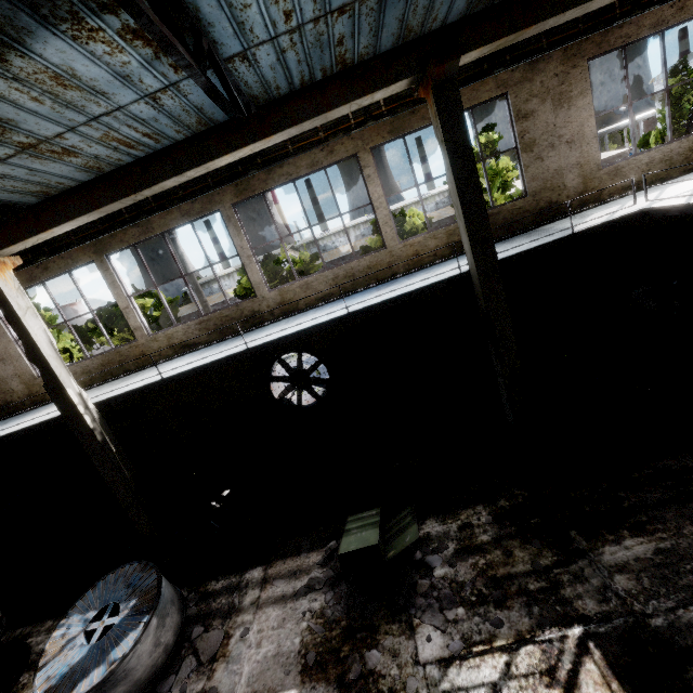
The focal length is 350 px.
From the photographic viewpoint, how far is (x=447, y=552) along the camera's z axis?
240 inches

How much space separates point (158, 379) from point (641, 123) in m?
85.8

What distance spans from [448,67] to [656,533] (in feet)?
26.7

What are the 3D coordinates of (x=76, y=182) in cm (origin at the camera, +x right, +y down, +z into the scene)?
(-735, -446, 942)

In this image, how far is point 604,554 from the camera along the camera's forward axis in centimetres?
519

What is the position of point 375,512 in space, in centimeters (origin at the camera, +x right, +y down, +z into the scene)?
(57, 332, 691)

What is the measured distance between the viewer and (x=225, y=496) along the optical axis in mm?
10008

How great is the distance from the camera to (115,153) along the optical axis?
8.68 metres

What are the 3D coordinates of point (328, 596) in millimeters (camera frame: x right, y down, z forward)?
(-316, 4409, 6121)

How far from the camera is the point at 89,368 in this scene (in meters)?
11.1

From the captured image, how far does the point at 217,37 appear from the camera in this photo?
612cm

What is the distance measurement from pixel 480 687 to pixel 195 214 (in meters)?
11.3

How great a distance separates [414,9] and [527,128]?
400cm

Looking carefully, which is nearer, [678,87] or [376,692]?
[376,692]

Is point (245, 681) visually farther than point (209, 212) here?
No

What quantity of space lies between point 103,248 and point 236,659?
10.5 metres

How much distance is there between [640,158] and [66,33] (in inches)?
498

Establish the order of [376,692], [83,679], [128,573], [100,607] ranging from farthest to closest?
[128,573], [100,607], [83,679], [376,692]

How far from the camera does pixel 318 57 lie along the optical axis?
787 centimetres

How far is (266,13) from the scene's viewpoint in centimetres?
600

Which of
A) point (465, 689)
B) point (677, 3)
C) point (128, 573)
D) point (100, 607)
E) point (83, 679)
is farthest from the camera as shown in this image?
point (677, 3)

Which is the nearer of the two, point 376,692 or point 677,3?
point 376,692

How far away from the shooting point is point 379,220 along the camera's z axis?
9.77 metres
